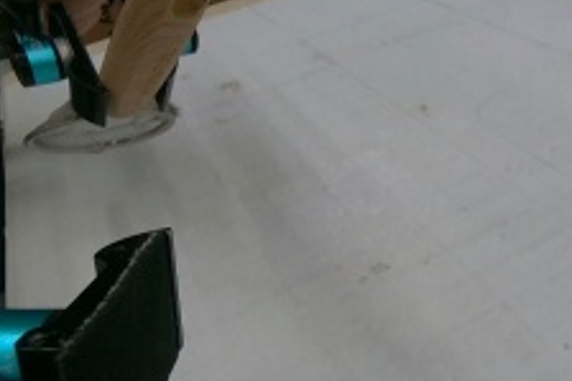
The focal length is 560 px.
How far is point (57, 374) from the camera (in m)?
0.06
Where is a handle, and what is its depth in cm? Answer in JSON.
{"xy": [157, 49], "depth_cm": 16.7}
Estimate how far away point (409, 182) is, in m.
0.29
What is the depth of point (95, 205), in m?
0.33
